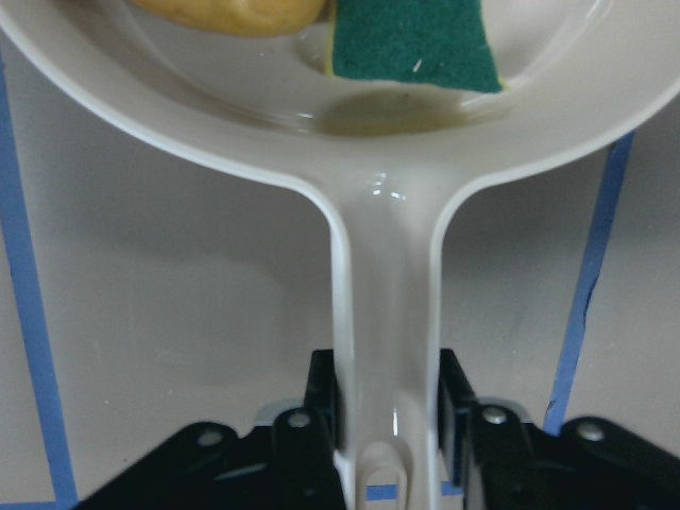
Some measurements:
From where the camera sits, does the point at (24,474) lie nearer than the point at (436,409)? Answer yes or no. no
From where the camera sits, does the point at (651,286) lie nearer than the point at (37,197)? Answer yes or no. no
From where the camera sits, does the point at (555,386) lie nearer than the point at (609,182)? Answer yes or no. no
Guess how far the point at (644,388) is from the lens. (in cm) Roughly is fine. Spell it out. twenty-five centimetres
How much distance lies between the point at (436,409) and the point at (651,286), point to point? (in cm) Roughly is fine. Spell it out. fifteen centimetres
